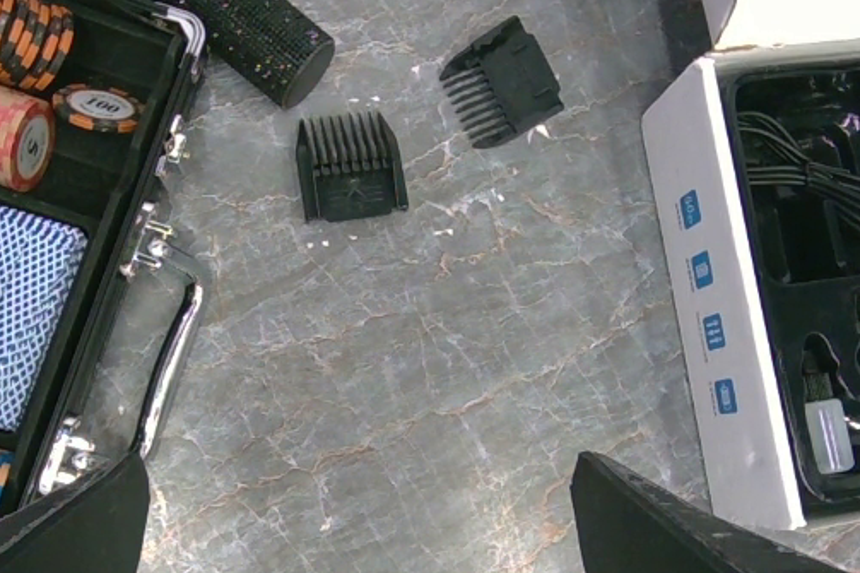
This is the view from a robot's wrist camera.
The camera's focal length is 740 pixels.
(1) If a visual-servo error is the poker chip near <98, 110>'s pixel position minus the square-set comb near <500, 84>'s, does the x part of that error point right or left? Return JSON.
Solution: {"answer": "left"}
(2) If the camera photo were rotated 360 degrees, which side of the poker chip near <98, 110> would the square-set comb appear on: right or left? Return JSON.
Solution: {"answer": "right"}
